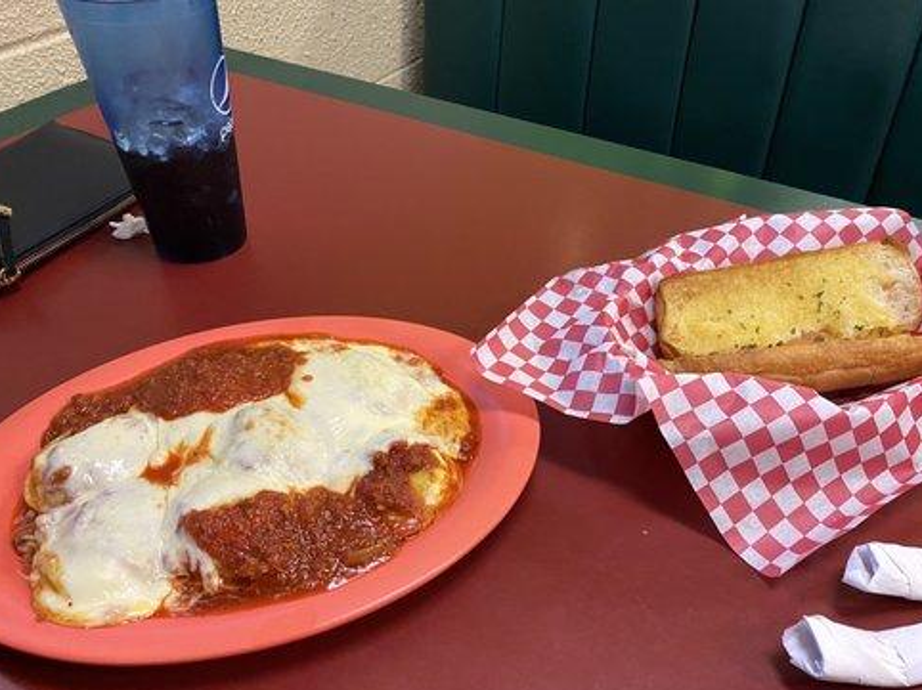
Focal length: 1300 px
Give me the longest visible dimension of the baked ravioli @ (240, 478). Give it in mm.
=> Approx. 228 millimeters.
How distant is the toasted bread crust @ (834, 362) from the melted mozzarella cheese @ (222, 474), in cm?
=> Approx. 32.6 centimeters.
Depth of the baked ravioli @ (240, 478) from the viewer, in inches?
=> Approx. 23.9 inches.
